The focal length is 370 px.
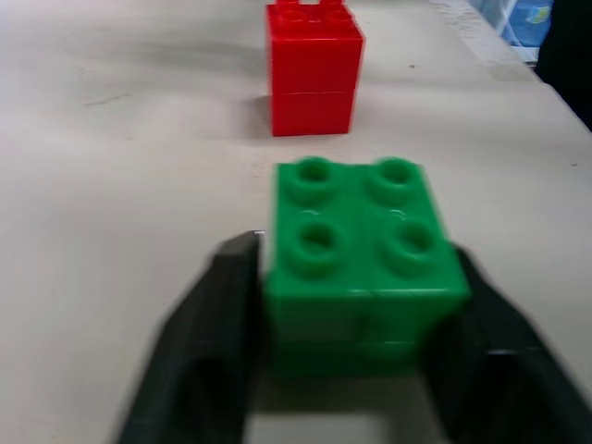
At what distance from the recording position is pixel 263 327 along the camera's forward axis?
8.6 cm

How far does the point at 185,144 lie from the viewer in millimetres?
142

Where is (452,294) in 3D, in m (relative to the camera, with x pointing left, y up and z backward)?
(-0.027, -0.012, -0.063)

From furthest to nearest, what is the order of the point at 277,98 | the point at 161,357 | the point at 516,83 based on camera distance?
the point at 516,83, the point at 277,98, the point at 161,357

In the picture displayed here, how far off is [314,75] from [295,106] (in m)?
0.013

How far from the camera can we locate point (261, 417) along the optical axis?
0.074m

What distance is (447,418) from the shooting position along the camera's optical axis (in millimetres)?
71

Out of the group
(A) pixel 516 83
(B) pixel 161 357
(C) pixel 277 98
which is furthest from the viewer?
(A) pixel 516 83

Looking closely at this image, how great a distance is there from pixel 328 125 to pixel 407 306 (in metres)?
0.094

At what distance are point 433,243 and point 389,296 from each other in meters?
0.014

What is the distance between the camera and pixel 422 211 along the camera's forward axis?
0.075 meters

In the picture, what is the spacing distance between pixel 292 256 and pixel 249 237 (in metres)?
0.034

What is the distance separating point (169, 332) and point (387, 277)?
1.60 inches

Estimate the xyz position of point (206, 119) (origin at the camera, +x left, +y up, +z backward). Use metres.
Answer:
(0.038, 0.044, -0.153)

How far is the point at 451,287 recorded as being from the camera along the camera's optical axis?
64 millimetres

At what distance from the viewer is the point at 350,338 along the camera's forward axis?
0.071 m

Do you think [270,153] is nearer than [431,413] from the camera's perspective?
No

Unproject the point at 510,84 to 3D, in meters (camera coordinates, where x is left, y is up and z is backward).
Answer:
(-0.108, 0.070, -0.181)

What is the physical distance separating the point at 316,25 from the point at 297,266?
0.097 metres

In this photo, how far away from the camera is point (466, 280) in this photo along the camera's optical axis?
7.5 cm

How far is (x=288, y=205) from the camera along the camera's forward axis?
7.2 centimetres

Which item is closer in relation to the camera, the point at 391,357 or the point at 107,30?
the point at 391,357

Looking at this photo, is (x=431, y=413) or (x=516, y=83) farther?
(x=516, y=83)
